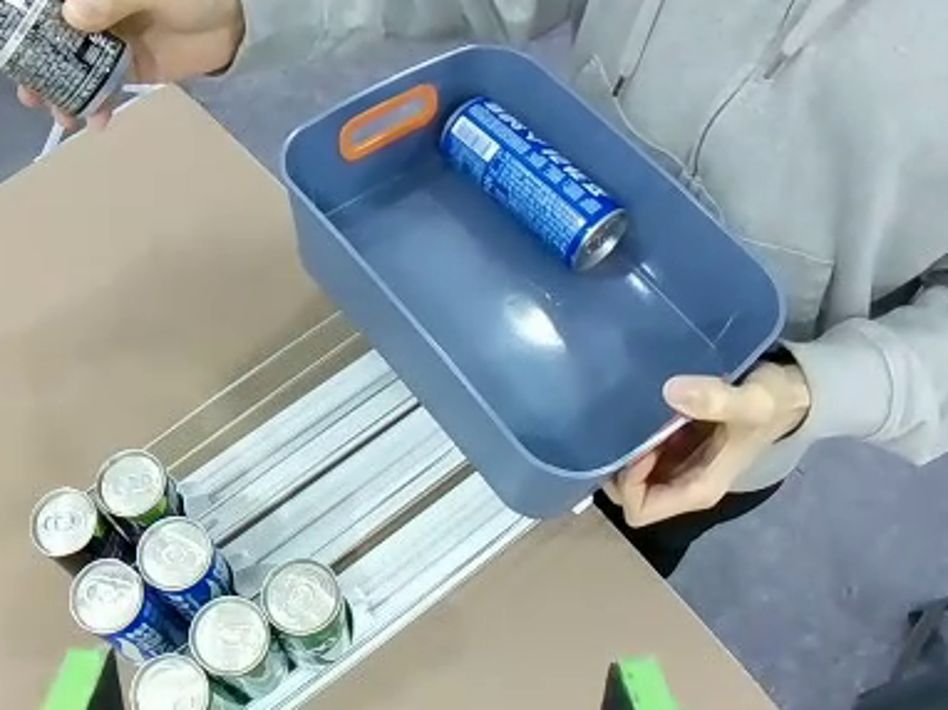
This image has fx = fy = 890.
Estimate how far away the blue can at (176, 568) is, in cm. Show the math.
Real size ≈ 5.0 cm
Opposite edges: (151, 587), (212, 544)
Apparent size = sqrt((212 - 151)^2 + (587 - 544)^2) = 75 px
Distance from the camera = focal length * real size / apparent size = 890 * 5.0 / 75 = 59.3 cm
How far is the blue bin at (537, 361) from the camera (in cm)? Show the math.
Real size ≈ 28.5 cm
Opposite edges: (380, 85), (670, 428)
Apparent size = sqrt((670 - 380)^2 + (428 - 85)^2) = 449 px
Distance from the camera = focal length * real size / apparent size = 890 * 28.5 / 449 = 56.5 cm
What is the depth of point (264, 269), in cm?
84.9
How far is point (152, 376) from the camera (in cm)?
80.6
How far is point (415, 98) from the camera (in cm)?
56.6
